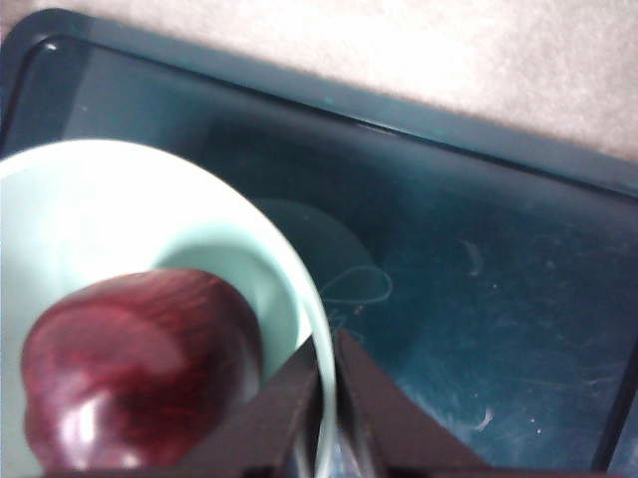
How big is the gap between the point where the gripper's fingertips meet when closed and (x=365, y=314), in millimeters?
31

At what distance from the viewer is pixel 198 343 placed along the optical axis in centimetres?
11.2

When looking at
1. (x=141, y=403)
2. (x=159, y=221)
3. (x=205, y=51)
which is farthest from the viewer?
(x=205, y=51)

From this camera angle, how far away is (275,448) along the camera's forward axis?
0.231ft

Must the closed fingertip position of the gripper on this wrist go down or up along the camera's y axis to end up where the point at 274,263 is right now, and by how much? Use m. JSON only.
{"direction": "up", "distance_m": 0.022}

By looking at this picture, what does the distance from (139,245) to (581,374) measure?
5.61 inches

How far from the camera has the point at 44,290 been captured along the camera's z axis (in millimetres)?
140

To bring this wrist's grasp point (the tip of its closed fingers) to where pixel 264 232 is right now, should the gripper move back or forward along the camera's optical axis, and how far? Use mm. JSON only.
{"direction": "back", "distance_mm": 23}

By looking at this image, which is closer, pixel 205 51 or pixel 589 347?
pixel 589 347

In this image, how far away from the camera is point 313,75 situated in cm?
16.0

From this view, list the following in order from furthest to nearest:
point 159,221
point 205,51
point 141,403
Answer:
point 205,51
point 159,221
point 141,403

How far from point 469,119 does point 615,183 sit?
0.047 meters

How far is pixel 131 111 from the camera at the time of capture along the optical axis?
17.3 centimetres

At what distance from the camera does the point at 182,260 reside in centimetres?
14.5

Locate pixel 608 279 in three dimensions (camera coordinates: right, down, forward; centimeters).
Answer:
(8.5, 1.3, 13.7)

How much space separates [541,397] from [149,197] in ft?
0.436

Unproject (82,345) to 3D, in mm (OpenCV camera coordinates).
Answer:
(-55, 24, 102)

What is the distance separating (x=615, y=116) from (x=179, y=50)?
15.0 centimetres

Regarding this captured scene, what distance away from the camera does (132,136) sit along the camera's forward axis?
17.3 centimetres

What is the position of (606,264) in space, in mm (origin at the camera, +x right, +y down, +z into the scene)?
(85, 8, 137)

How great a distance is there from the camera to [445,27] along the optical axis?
152 mm

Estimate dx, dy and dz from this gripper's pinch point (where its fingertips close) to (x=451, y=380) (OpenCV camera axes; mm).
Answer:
(39, 17, 22)

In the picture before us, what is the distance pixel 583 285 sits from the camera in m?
0.138

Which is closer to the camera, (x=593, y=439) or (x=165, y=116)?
(x=593, y=439)

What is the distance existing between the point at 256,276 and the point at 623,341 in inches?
4.45

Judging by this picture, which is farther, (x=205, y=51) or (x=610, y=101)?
(x=205, y=51)

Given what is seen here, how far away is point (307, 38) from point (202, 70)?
40mm
